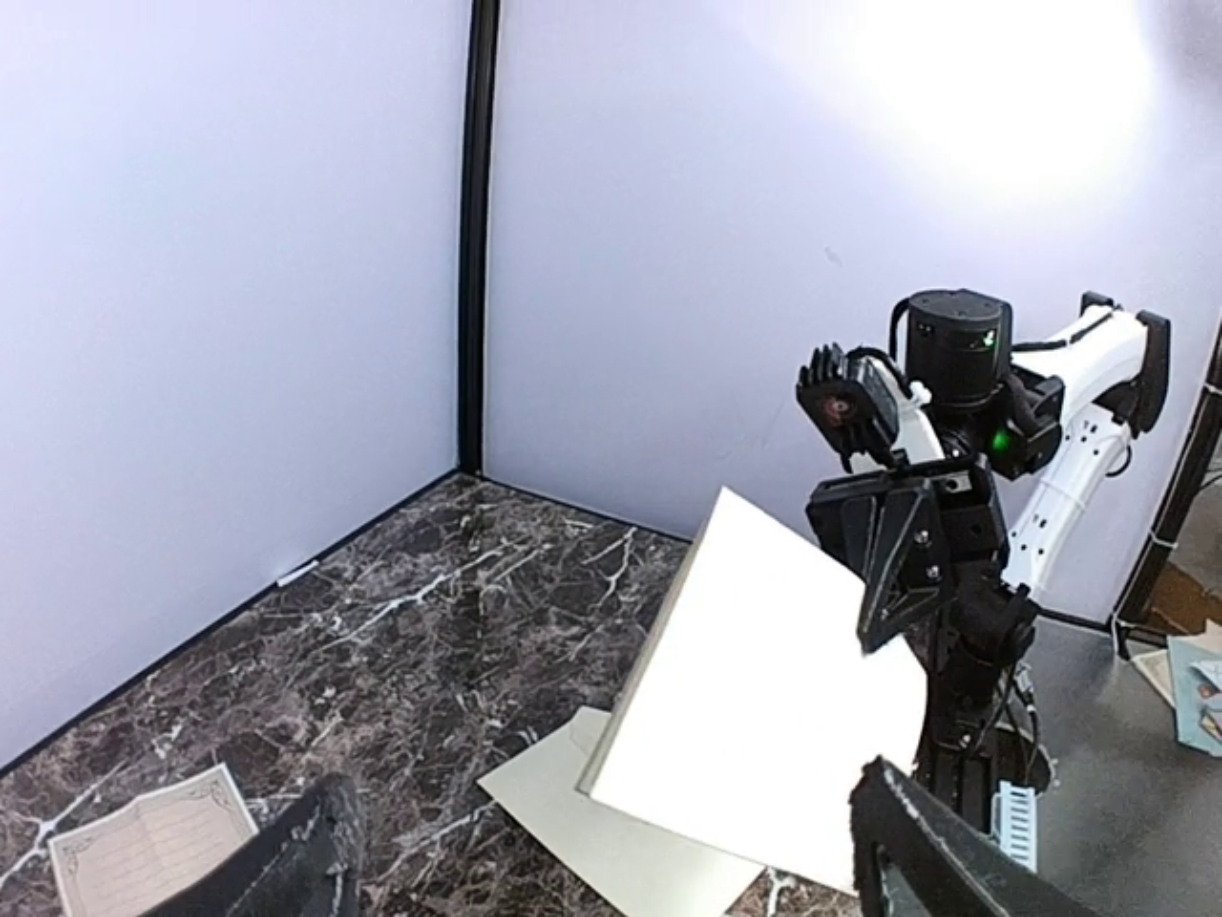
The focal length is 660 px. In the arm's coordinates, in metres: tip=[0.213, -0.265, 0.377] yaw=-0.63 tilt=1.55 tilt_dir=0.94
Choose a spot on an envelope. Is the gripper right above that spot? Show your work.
Envelope: pixel (623, 835)
Spot straight below the gripper: below the image
Error right in the image ≈ 0.046 m
Error up in the image ≈ 0.231 m
Image right, in the arm's axes = (cos(yaw), sin(yaw)) = (cos(-0.63), sin(-0.63)) = (0.808, -0.589)
Image up, in the arm's axes = (-sin(yaw), cos(yaw)) = (0.589, 0.808)
Move = error right × image right + error up × image up = 0.046 × (0.808, -0.589) + 0.231 × (0.589, 0.808) = (0.173, 0.160) m
Target = tip + move = (0.213, -0.265) + (0.173, 0.160) = (0.386, -0.105) m
Distance to move = √(0.173² + 0.160²) = 0.236 m
Lined up (within 0.02 m)? 0.236 ≥ 0.02, so no
